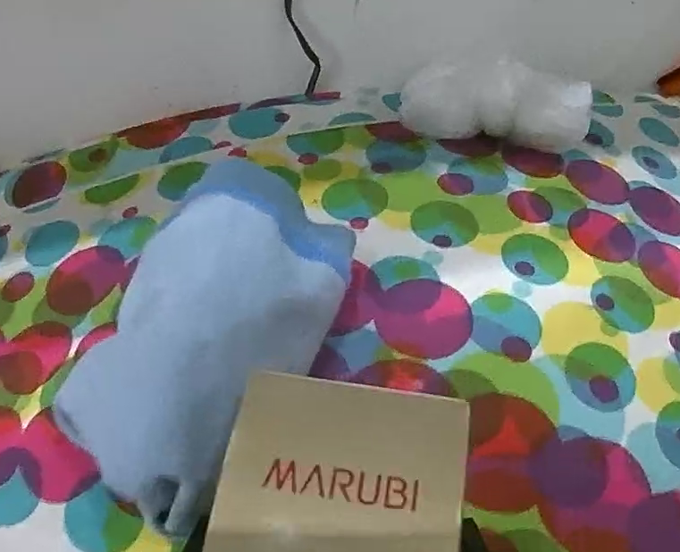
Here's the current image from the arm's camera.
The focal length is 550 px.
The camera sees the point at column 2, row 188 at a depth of 0.222 metres.
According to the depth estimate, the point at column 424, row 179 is 0.211 metres from the camera.
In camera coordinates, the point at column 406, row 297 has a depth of 0.172 metres.
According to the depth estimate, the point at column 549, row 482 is 0.131 metres from the camera.
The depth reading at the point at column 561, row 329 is 0.164 metres.
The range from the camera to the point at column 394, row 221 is 0.196 metres.
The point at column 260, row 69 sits 0.239 metres from the camera.
